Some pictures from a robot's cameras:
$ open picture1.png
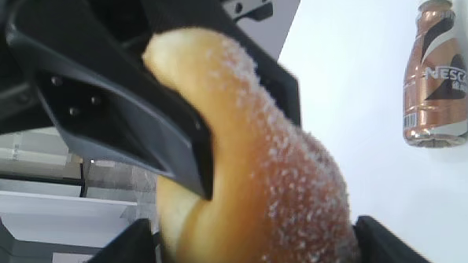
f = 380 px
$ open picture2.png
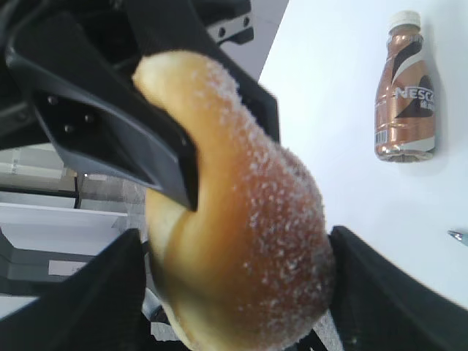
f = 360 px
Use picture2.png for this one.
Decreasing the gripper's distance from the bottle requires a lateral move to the right.
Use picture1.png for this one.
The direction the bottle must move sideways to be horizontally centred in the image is left.
